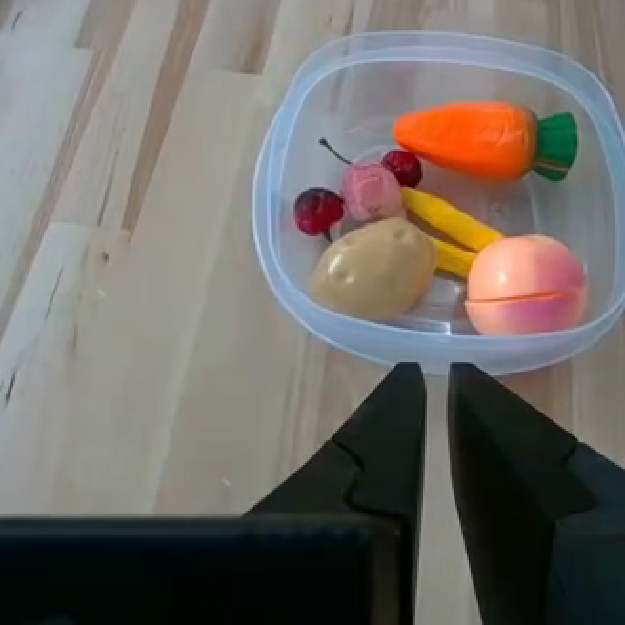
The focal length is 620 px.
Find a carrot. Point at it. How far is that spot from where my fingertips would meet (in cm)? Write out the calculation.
Where the fingertips would meet: pixel (447, 396), depth ≈ 11.0 cm
Carrot: pixel (484, 138), depth ≈ 30.3 cm
Forward = object depth − fingertip depth = 30.3 − 11.0 = 19.3 cm
Right of the fingertips ≈ 3.6 cm
Down from the fingertips ≈ -9.3 cm
Straight-line distance = √(forward² + right² + down²) = √(19.3² + 3.6² + (-9.3)²) = 21.7 cm
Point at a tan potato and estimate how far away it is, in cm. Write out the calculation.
Pixel: (374, 271)
Edges: (353, 314), (400, 219)
Size in the image = √((400 − 353)² + (314 − 219)²) = 106 px
True size ≈ 4.8 cm
Depth = focal length × true size ÷ size in the image = 620 × 4.8 ÷ 106 = 28.1 cm
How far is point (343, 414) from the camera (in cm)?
28.2
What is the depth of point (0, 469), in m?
0.262
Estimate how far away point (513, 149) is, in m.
0.302
